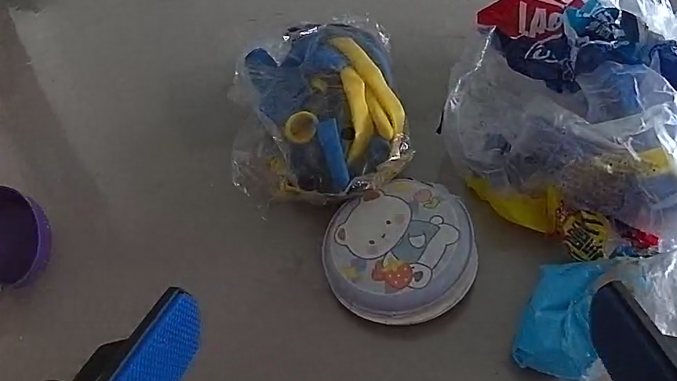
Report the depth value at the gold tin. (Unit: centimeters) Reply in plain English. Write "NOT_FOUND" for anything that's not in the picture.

NOT_FOUND

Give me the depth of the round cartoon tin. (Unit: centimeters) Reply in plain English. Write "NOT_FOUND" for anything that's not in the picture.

Looks like 16.2 cm.

